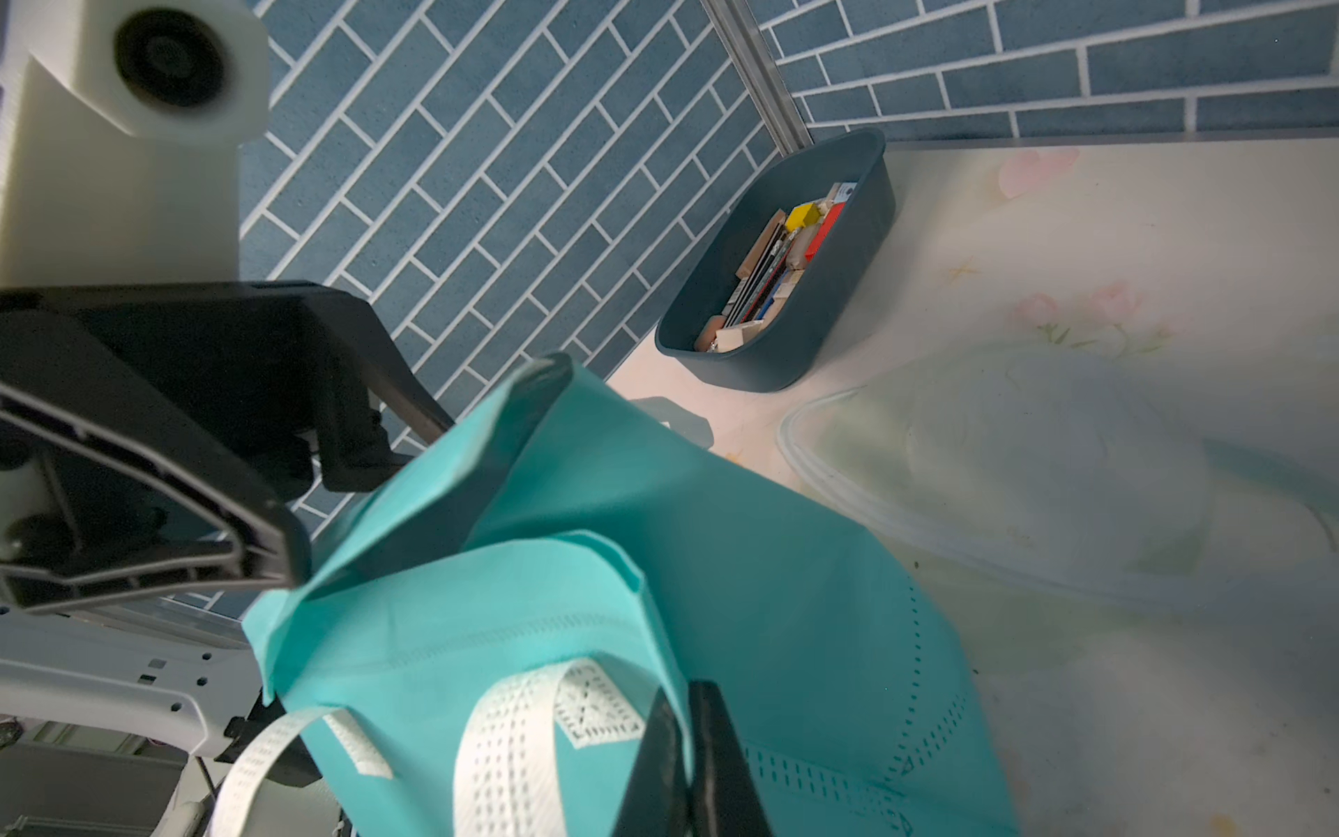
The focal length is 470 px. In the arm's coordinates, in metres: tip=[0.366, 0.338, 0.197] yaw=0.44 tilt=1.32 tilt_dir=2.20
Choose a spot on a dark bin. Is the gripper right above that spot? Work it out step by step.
Dark bin: pixel (774, 358)
Spot straight below the gripper: (937, 832)
Gap right in the image ~ -0.012 m
Gap up in the image ~ 0.279 m
Image right, in the arm's axes = (cos(yaw), sin(yaw)) = (cos(0.44), sin(0.44)) = (0.905, 0.426)
Image up, in the arm's axes = (-sin(yaw), cos(yaw)) = (-0.426, 0.905)
Move = gap right * image right + gap up * image up = -0.012 * (0.905, 0.426) + 0.279 * (-0.426, 0.905) = (-0.130, 0.247) m
Goal = tip + move = (0.366, 0.338) + (-0.130, 0.247) = (0.236, 0.585) m
Length of the move = sqrt((-0.130)**2 + 0.247**2) = 0.279 m
Lined up (within 0.02 m)? 0.279 >= 0.02, so no
